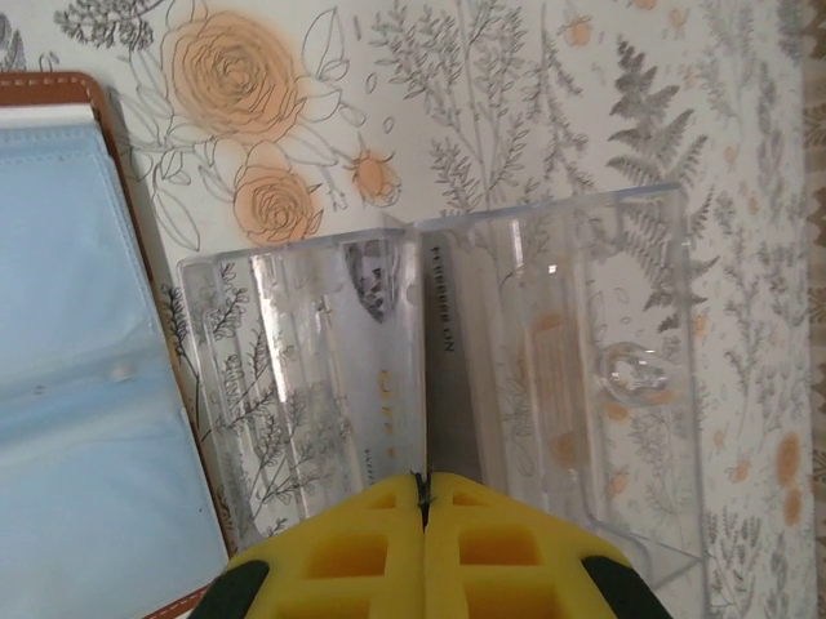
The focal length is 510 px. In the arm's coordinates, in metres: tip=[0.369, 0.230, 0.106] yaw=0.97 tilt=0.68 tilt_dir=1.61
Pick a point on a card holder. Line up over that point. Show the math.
Card holder: at (110, 531)
Going straight down, the gripper lands at: (273, 404)
Offset right in the image ≈ -0.049 m
Offset up in the image ≈ -0.025 m
Image right, in the arm's axes = (cos(yaw), sin(yaw)) = (cos(0.97), sin(0.97)) = (0.565, 0.825)
Image up, in the arm's axes = (-sin(yaw), cos(yaw)) = (-0.825, 0.565)
Move = offset right × image right + offset up × image up = -0.049 × (0.565, 0.825) + (-0.025) × (-0.825, 0.565) = (-0.007, -0.055) m
New position = tip + move = (0.369, 0.230) + (-0.007, -0.055) = (0.362, 0.175) m
Length of the move = √((-0.007)² + (-0.055)²) = 0.055 m
Lined up to begin with (within 0.02 m)? 0.055 ≥ 0.02, so no
